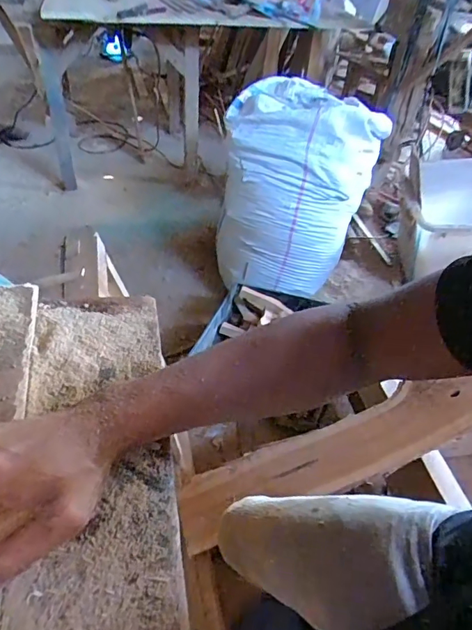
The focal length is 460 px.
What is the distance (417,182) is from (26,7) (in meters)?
1.544

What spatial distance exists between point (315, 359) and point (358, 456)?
27.82 inches

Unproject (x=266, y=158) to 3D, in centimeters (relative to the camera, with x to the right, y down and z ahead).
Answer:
(8.9, -44.8, 133.0)

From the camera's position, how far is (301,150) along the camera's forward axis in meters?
1.292

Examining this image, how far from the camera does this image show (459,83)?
67.45 inches

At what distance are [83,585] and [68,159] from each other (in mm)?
2046

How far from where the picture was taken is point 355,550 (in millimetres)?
586

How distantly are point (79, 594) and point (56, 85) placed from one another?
2.025 metres

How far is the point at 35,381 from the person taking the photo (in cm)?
42.8

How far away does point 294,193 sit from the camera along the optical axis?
1.366 m

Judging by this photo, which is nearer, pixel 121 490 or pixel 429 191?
pixel 121 490

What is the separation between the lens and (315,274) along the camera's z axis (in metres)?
1.578

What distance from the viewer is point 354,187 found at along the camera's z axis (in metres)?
1.389

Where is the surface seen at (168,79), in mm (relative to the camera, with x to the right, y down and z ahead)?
(-370, -1281, 2529)

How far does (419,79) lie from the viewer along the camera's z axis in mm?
1613

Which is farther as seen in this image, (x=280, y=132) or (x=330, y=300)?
(x=330, y=300)

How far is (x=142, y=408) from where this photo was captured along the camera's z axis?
353 millimetres

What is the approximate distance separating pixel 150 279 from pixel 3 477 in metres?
1.459

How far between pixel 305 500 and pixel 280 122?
3.334ft

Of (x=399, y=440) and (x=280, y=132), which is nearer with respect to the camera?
(x=399, y=440)

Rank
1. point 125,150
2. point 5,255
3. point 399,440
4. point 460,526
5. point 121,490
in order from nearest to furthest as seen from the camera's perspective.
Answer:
point 121,490 → point 460,526 → point 399,440 → point 5,255 → point 125,150

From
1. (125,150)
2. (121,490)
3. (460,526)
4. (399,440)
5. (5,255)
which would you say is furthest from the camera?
(125,150)

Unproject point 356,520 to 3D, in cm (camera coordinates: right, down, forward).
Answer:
(15.9, 27.3, 61.7)
